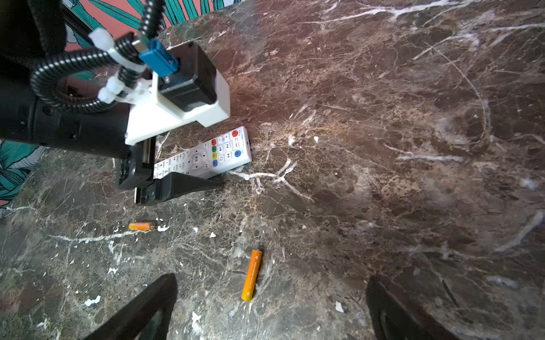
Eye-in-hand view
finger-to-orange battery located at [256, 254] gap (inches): 4.1
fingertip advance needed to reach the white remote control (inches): 6.8
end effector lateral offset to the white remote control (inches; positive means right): -2.3
